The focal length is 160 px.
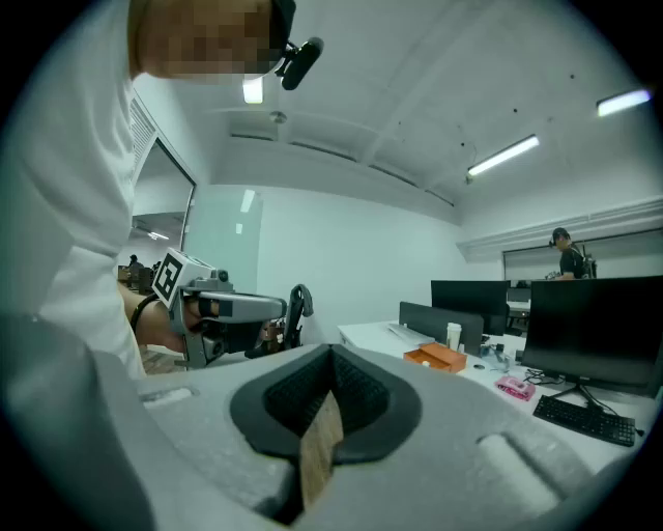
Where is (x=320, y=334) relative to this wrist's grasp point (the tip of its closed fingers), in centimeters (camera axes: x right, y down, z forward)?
(-17.2, 90.9, 194.6)

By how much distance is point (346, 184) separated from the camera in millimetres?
2534

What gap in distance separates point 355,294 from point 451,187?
138.53 inches

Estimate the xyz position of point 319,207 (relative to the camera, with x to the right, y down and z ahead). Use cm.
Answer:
(-21.3, -86.5, 229.4)

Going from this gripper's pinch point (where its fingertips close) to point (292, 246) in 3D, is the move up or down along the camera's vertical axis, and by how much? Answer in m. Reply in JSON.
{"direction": "up", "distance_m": 0.306}

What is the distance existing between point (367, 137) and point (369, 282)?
248.1 centimetres

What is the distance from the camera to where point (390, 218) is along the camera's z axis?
2.65 metres

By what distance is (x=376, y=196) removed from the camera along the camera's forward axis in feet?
8.77

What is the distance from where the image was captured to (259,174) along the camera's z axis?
83.23 inches

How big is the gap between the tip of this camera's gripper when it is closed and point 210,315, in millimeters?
176

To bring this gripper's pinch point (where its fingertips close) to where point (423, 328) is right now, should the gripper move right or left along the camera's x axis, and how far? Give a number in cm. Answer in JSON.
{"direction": "right", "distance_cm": 75.7}

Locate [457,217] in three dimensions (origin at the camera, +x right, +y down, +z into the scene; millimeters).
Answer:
(3272, -1258, 3418)

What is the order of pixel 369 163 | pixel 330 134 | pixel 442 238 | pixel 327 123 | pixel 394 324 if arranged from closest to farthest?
pixel 394 324 < pixel 327 123 < pixel 330 134 < pixel 369 163 < pixel 442 238

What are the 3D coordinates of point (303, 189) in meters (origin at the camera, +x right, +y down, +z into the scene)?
(-0.476, -1.175, 2.274)

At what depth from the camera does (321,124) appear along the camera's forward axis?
6.879ft

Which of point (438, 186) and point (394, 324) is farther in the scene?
point (438, 186)

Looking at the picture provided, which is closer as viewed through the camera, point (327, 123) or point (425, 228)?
point (327, 123)

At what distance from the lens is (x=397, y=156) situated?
8.560 ft

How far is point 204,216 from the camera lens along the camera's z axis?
69.40 inches

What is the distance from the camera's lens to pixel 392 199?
277.6 cm

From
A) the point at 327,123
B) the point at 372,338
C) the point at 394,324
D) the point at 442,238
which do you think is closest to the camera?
the point at 372,338

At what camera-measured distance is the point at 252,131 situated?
2.12 m

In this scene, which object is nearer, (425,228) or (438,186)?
(425,228)

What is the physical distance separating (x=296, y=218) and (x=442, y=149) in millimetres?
2905

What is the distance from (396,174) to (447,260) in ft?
7.08

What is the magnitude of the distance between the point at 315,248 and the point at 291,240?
13.79 inches

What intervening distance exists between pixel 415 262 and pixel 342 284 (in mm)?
1487
